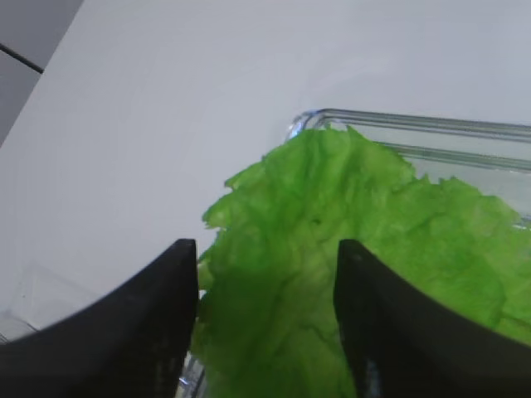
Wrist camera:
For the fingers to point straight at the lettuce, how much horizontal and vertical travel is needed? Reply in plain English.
I'd say 0.9 in right and 0.6 in up.

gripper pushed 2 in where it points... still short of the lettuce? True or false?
False

